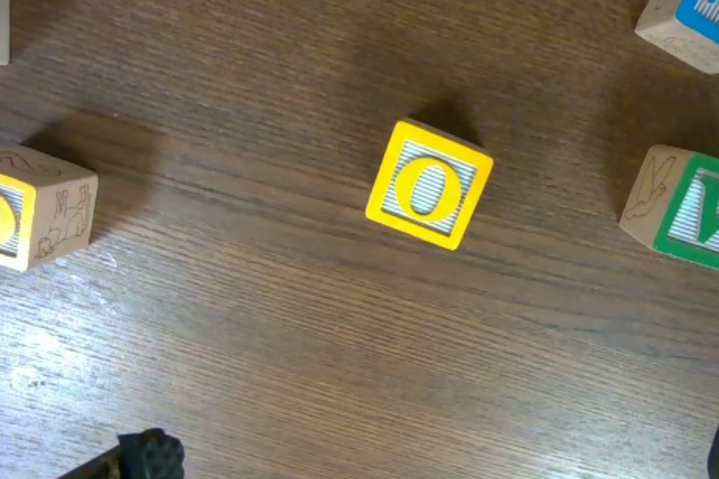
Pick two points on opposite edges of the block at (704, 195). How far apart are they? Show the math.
True size ≈ 3.0 cm
Endpoints: (684, 258), (716, 160)
Size in pixels = √((716 - 684)² + (258 - 160)²) = 103 px
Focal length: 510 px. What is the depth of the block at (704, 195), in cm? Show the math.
Depth = focal length · true size / size in pixels = 510 · 3.0 / 103 = 14.9 cm
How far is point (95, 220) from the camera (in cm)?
18.7
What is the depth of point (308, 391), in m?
0.208
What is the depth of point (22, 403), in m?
0.214
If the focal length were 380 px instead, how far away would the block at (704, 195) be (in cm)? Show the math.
Depth = focal length · true size / size in pixels = 380 · 3.0 / 103 = 11.1 cm
